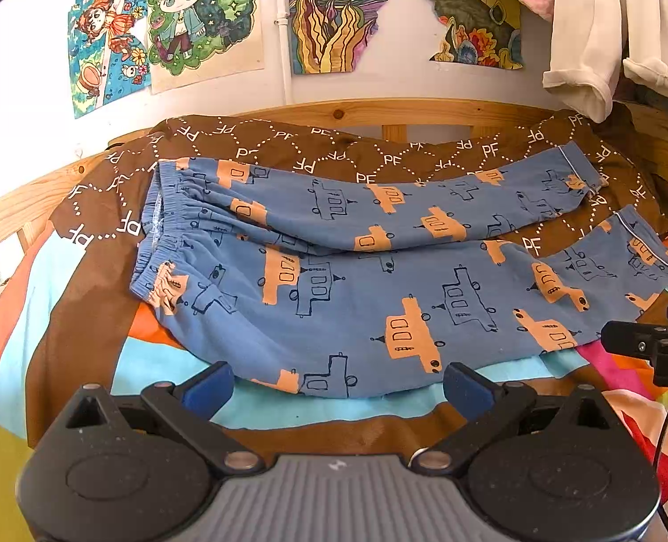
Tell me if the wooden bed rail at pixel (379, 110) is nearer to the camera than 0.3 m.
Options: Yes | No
No

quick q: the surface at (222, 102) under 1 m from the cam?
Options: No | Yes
Yes

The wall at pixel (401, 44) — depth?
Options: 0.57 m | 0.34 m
0.57 m

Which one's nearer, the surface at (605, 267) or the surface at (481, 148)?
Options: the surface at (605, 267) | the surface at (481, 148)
the surface at (605, 267)

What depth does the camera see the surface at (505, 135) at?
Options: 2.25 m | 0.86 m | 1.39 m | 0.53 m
0.53 m

